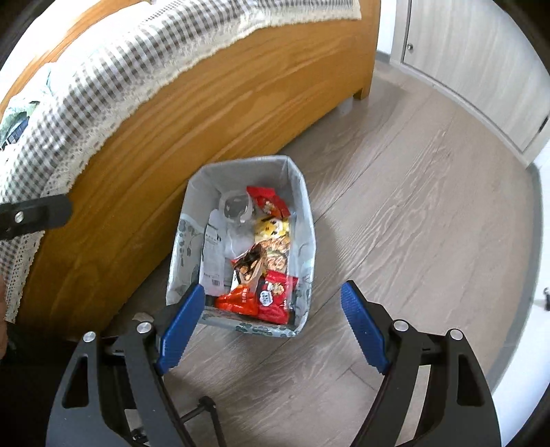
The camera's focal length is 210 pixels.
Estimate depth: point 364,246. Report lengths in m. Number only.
0.482

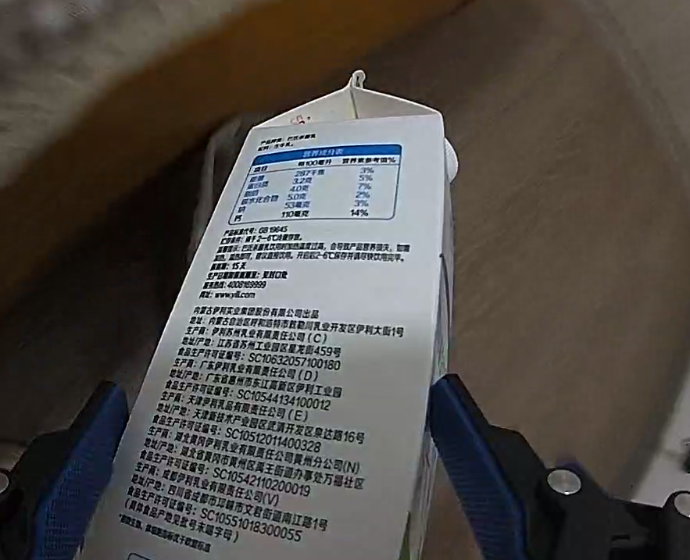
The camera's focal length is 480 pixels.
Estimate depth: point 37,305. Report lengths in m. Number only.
0.442

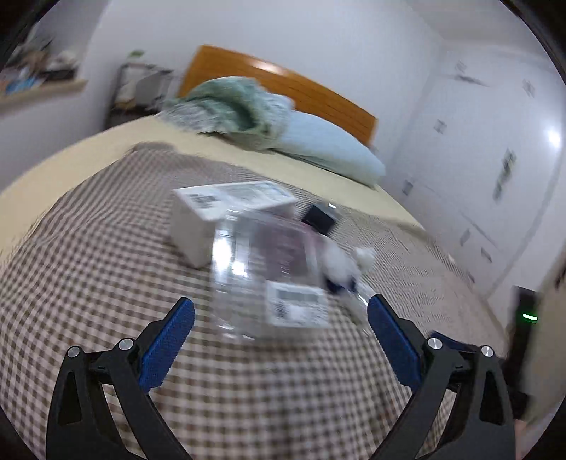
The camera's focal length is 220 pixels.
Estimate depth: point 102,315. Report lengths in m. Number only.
0.135

